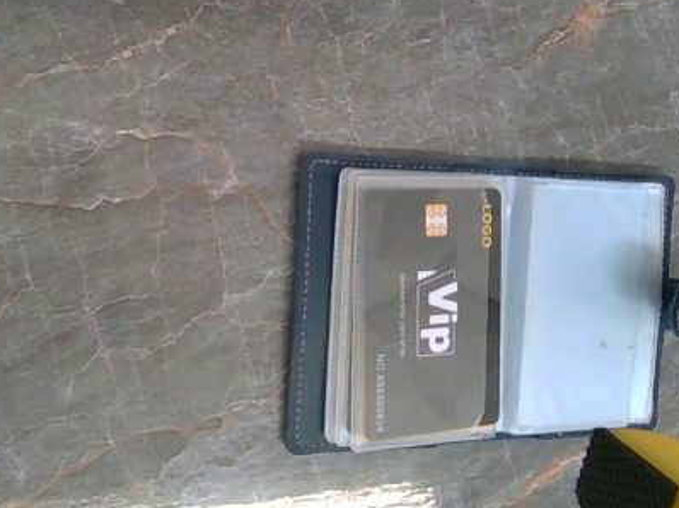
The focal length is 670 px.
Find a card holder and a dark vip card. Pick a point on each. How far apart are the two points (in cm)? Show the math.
Card holder: pixel (580, 328), depth ≈ 25.2 cm
Dark vip card: pixel (425, 367), depth ≈ 23.4 cm
Gap in the image plane ≈ 6.5 cm
Depth gap = 25.2 - 23.4 = 1.8 cm
Straight-line distance = √(gap in the image plane² + depth gap²) = √(6.5² + 1.8²) = 6.7 cm
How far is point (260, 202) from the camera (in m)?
0.23
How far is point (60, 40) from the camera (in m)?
0.21
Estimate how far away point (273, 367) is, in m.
0.23
